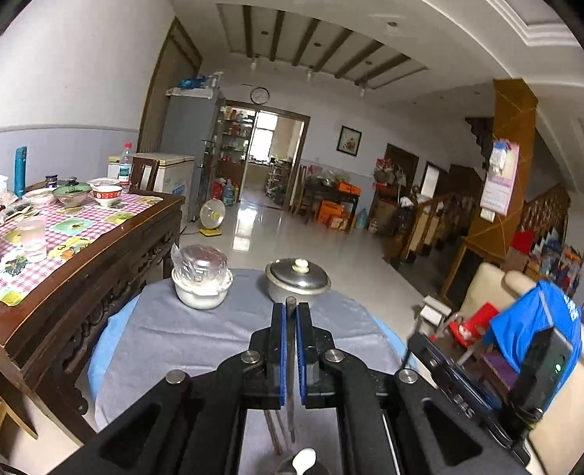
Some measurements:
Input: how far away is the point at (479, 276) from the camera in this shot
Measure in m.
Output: 1.50 m.
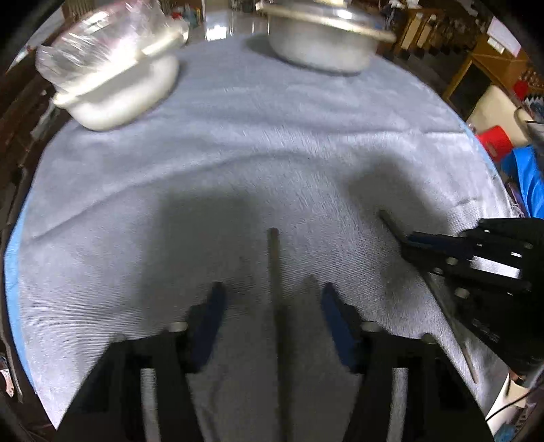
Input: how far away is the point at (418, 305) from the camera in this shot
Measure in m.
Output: 0.13 m.
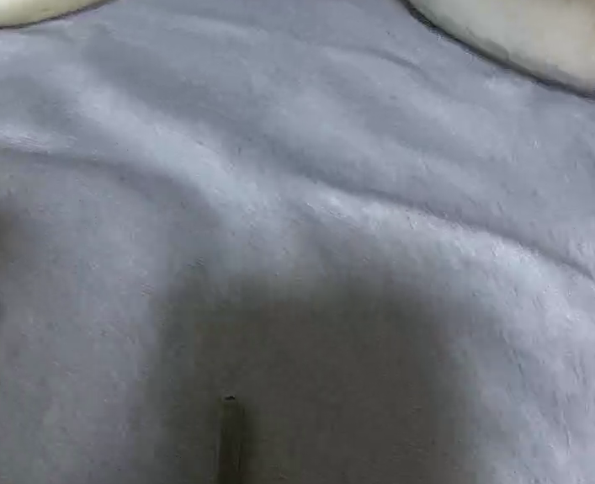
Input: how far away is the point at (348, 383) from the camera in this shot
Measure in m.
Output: 0.14 m.
